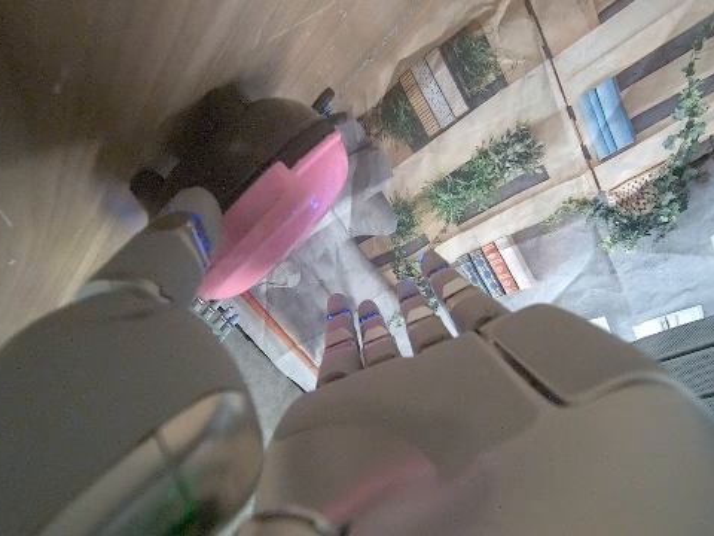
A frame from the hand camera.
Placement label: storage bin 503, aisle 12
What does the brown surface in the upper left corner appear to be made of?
It appears to be made of wood or a wood-grain laminate.
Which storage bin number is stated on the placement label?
Bin 503.
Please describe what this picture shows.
A grey robotic hand is seen close up beside a pink and dark object, with a wood-grain surface on one side and a printed backdrop of shelves, books and trailing plants behind.
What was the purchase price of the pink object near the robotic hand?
The photo cannot show that.
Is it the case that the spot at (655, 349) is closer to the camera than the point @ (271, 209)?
No
